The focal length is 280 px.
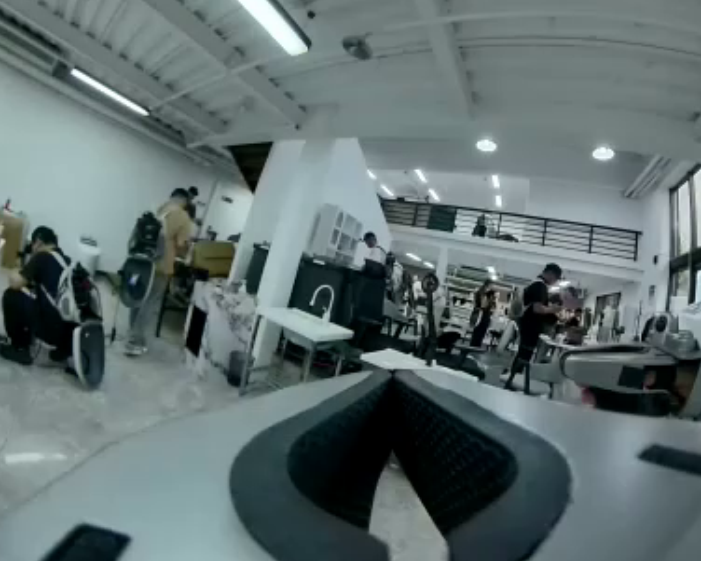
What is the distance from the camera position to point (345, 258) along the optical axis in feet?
15.635

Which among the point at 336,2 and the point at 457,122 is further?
the point at 457,122

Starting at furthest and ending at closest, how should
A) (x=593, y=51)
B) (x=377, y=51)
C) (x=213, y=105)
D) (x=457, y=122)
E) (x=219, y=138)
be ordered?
(x=219, y=138)
(x=213, y=105)
(x=457, y=122)
(x=377, y=51)
(x=593, y=51)

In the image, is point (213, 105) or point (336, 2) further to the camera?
point (213, 105)

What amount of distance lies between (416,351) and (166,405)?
200.1 centimetres

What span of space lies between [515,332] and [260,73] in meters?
4.054

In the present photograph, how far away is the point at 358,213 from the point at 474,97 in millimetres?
3276

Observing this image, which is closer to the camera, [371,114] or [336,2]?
[336,2]

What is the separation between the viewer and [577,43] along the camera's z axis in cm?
101.4

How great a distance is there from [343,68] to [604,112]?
2228 millimetres

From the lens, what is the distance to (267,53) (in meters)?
2.052

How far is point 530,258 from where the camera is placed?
5.603 metres

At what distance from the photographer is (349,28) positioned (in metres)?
1.557

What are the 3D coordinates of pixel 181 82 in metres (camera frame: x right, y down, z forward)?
(-2.240, -2.390, 2.850)

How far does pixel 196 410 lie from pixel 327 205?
3.248 metres

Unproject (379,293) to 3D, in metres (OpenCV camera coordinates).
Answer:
(0.295, 0.139, 2.928)

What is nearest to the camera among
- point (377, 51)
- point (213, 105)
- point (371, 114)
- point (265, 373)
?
point (377, 51)

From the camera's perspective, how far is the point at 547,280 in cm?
290.7

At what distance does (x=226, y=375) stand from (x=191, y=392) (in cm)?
46.8

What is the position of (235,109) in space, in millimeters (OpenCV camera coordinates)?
(-1615, -2241, 3306)

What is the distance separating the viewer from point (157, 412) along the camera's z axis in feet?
5.822

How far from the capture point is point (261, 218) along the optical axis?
3.400 metres

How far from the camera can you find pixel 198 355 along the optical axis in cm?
249.5
